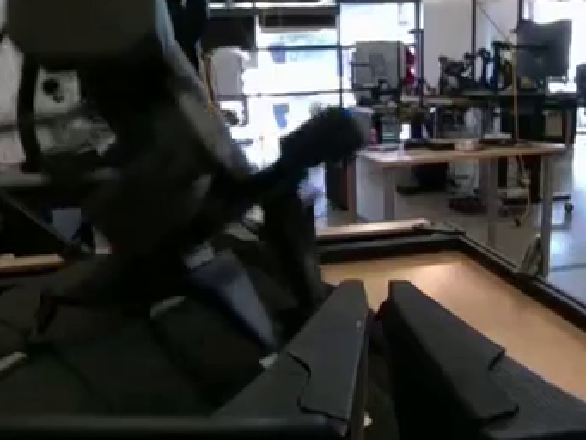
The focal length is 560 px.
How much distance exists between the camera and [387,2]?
199.74 inches

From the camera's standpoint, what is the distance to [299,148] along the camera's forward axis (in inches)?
11.08

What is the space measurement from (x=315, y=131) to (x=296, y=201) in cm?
4.2

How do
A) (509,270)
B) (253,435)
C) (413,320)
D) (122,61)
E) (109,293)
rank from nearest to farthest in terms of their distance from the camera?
(253,435)
(413,320)
(122,61)
(109,293)
(509,270)

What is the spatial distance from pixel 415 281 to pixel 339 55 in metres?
4.494

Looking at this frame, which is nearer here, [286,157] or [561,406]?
[561,406]

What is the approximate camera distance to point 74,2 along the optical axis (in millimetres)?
230

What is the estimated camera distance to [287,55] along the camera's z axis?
4942 mm

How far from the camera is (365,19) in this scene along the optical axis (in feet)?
16.708

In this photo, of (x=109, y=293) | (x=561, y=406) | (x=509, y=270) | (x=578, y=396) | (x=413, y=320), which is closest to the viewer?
(x=561, y=406)

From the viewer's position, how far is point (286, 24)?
505.4cm

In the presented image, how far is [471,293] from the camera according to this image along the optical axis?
67.2 cm

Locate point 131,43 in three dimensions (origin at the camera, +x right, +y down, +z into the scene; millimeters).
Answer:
(-68, -74, 238)

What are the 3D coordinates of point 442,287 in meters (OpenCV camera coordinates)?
(0.186, 0.084, 0.690)

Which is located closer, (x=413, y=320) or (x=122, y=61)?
(x=413, y=320)

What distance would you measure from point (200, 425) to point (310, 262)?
0.271 metres

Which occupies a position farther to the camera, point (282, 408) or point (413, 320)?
point (413, 320)

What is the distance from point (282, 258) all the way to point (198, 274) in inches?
1.83

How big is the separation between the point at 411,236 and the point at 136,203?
0.663 meters

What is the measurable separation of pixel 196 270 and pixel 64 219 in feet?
1.980

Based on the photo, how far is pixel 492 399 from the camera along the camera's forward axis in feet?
0.203

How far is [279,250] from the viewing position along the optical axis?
301 mm

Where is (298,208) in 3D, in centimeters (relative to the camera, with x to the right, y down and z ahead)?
(0.3, -0.6, 30.4)
